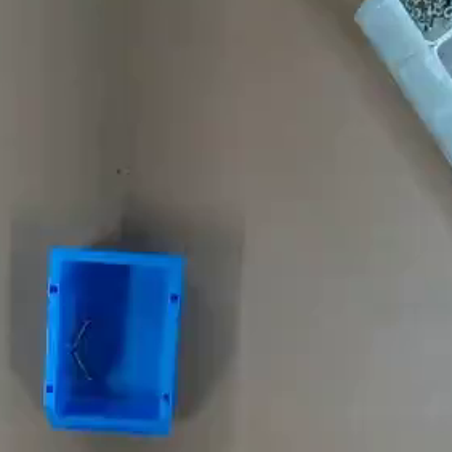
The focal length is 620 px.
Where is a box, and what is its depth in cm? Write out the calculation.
Position in the image: (55, 358)
Endpoints: (46, 337), (179, 345)
Span in pixels = sqrt((179 - 46)**2 + (345 - 337)**2) = 133 px
Actual span ~ 11.4 cm
Depth = focal length * actual span / span in pixels = 620 * 11.4 / 133 = 53.1 cm
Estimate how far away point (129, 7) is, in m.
0.567
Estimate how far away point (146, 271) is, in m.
0.599
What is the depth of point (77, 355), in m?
0.608
